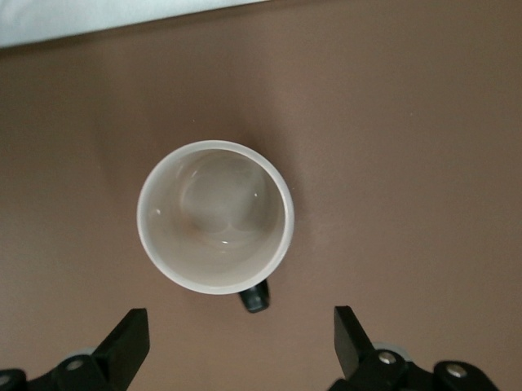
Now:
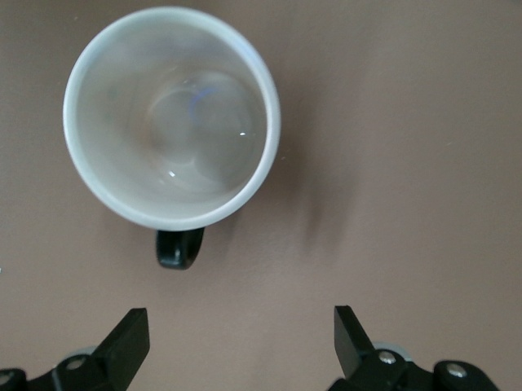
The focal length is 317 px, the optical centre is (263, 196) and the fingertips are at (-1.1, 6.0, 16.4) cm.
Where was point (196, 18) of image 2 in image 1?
[198, 144]
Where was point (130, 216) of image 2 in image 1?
[216, 292]
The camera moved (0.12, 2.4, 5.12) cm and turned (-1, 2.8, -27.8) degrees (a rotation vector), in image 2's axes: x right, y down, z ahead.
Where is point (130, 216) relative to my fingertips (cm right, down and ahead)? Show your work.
In image 1: (216, 292)
Lens distortion: small
Corrected for the turn = (216, 292) rotated by (1, -2.8, 27.8) degrees = (162, 250)
Shift in y = 250 - 216 = 34 px
Pixels from centre = 250 - 196 = 54 px
Depth = (focal length * move down - pixels from centre * move ahead) / shift = (317 * 2.4 - 54 * 5.12) / 34 = (760.8 - 276.48) / 34 = 484.32 / 34 = 14.2 cm
Right of the camera = (x - centre x) * depth / focal length = (130 - 263) * 14.2 / 317 = -6.0 cm
Down from the camera = (y - centre y) * depth / focal length = (216 - 196) * 14.2 / 317 = 0.9 cm
From the fingertips = (right, down, depth) - fingertips = (-6.0, 0.9, 14.2) - (-1.1, 6.0, 16.4) = (-4.9, -5.1, -2.2) cm
Would closing now pinch that exact spot? no
